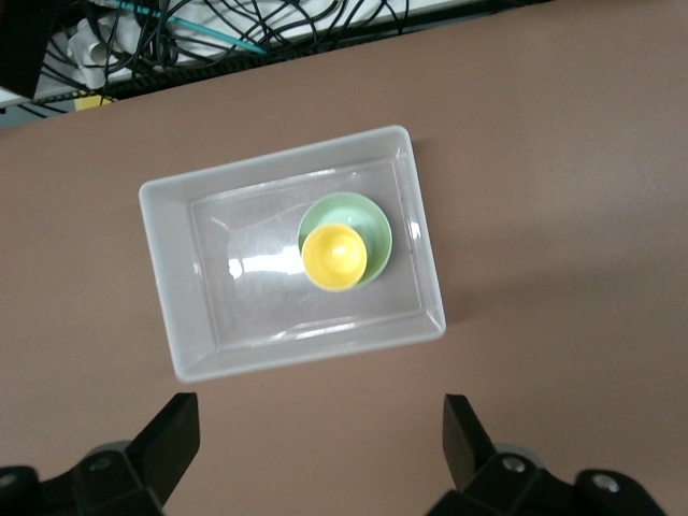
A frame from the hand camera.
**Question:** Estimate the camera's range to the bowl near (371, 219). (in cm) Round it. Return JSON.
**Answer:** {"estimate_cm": 54}

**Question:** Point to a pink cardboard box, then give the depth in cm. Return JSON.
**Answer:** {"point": null, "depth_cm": null}

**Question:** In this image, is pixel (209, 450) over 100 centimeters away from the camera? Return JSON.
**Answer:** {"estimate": false}

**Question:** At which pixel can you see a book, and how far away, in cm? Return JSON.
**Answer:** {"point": null, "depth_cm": null}

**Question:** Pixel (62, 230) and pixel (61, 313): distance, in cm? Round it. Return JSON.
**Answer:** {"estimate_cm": 12}

